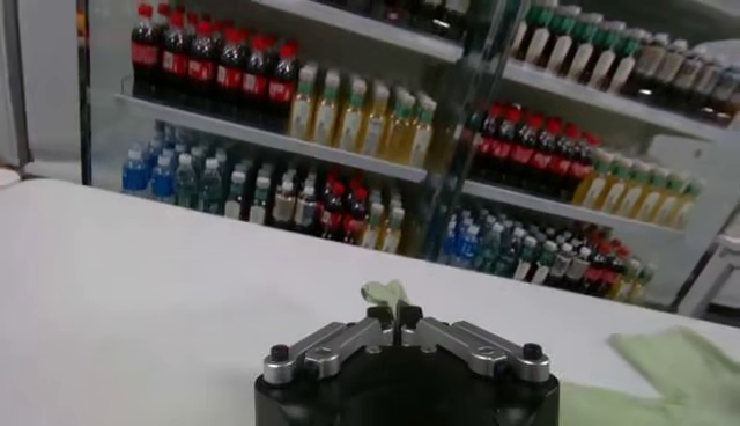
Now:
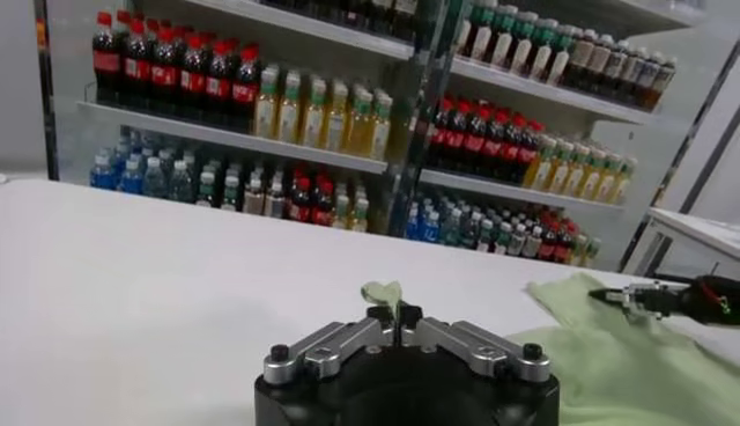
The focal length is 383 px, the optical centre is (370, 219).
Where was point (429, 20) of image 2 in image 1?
[482, 20]
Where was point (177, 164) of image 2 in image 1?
[209, 162]
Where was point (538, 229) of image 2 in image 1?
[585, 251]
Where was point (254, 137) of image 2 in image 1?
[289, 137]
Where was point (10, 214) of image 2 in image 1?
[11, 222]
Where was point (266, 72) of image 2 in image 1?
[304, 70]
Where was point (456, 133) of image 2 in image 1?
[502, 143]
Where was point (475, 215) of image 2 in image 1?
[518, 232]
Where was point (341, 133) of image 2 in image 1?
[379, 138]
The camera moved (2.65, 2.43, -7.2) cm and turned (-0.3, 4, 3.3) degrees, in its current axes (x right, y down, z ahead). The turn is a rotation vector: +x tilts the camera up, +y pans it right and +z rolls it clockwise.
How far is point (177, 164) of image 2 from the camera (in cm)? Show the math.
Same point in image 1: (209, 162)
Lens distortion: small
Without the rotation = (209, 162) rotated by (0.3, -4, -3.3) degrees = (173, 168)
Disparity in x = 173 - 177 = -4 px, too small to triangulate
Depth ~ 115.2 cm
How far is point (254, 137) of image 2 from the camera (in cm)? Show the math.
Same point in image 1: (289, 137)
Lens distortion: small
Without the rotation = (289, 137) rotated by (0.3, -4, -3.3) degrees = (256, 139)
Disparity in x = 256 - 254 = 2 px, too small to triangulate
Depth ~ 113.6 cm
